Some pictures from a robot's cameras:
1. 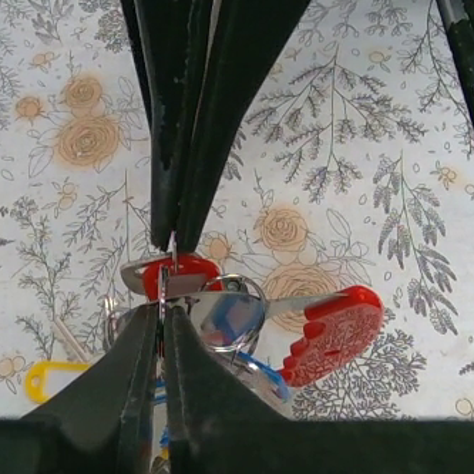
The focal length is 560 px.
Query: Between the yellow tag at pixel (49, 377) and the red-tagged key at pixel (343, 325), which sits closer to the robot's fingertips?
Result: The red-tagged key.
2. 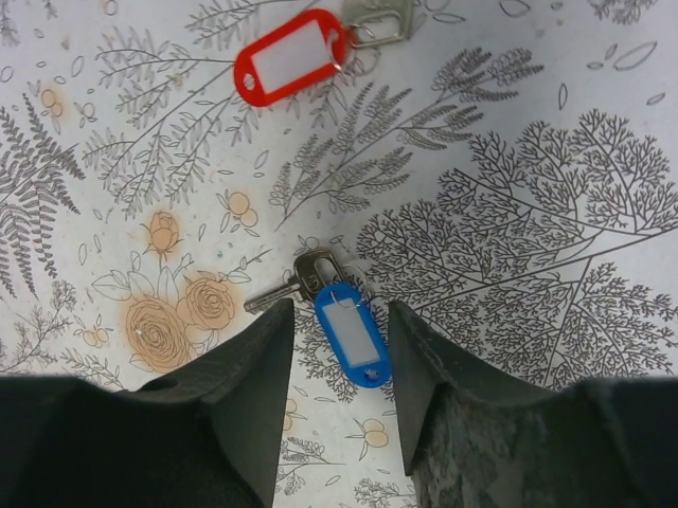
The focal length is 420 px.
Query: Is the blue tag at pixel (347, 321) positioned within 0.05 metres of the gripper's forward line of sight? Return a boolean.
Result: True
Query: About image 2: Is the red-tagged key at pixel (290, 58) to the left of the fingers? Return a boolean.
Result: True
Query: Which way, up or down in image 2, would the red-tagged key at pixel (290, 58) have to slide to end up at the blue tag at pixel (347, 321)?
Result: Down.
